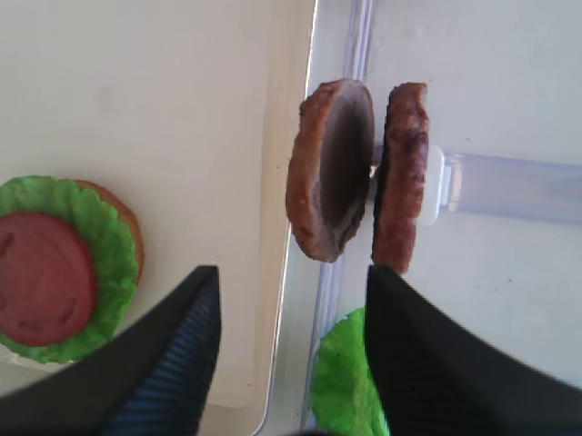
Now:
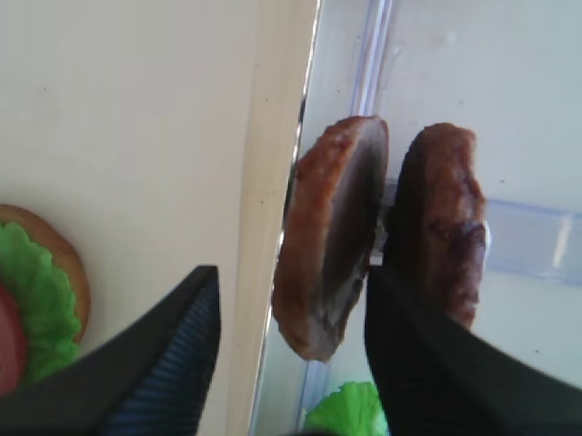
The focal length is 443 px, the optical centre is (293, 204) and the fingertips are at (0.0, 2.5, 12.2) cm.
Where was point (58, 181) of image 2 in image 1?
[120, 159]
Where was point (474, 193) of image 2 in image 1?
[421, 114]
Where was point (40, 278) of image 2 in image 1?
[108, 230]
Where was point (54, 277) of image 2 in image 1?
[118, 228]
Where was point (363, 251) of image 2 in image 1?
[356, 192]
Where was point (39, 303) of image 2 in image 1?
[106, 251]
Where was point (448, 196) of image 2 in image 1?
[402, 116]
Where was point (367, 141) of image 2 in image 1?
[352, 96]
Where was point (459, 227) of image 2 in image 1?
[409, 132]
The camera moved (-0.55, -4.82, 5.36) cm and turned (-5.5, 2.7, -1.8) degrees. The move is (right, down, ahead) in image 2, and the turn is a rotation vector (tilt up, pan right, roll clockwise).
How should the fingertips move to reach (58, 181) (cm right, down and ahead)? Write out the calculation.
In image 1: (120, 159)
Lens distortion: small
With the camera's turn undone = (120, 159) rotated by (5.5, -2.7, 1.8) degrees = (95, 108)
Shift in y = 108 - 181 = -73 px
Pixels from centre = 108 - 204 = -96 px
Depth = (focal length * move down - pixels from centre * move ahead) / shift = (443 * (-4.82) - (-96) * 5.36) / (-73) = (-2135.26 - (-514.56)) / (-73) = -1620.7 / (-73) = 22.2 cm
Right of the camera = (x - centre x) * depth / focal length = (58 - 293) * 22.2 / 443 = -11.8 cm
Down from the camera = (y - centre y) * depth / focal length = (181 - 204) * 22.2 / 443 = -1.2 cm
Offset = (right, down, depth) - fingertips = (-11.8, -1.2, 22.2) - (0.0, 2.5, 12.2) = (-11.8, -3.7, 10.0) cm
Between the fingers? no
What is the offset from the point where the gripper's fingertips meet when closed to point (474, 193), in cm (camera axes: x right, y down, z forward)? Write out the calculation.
In image 1: (421, 114)
Lens distortion: small
With the camera's turn undone = (421, 114) rotated by (5.5, -2.7, 1.8) degrees = (405, 74)
Shift in y = 74 - 193 = -119 px
Pixels from centre = 74 - 204 = -130 px
Depth = (focal length * move down - pixels from centre * move ahead) / shift = (443 * (-4.82) - (-130) * 5.36) / (-119) = (-2135.26 - (-696.8)) / (-119) = -1438.46 / (-119) = 12.1 cm
Right of the camera = (x - centre x) * depth / focal length = (474 - 293) * 12.1 / 443 = 4.9 cm
Down from the camera = (y - centre y) * depth / focal length = (193 - 204) * 12.1 / 443 = -0.3 cm
Offset = (right, down, depth) - fingertips = (4.9, -0.3, 12.1) - (0.0, 2.5, 12.2) = (4.9, -2.8, -0.1) cm
Between the fingers? no
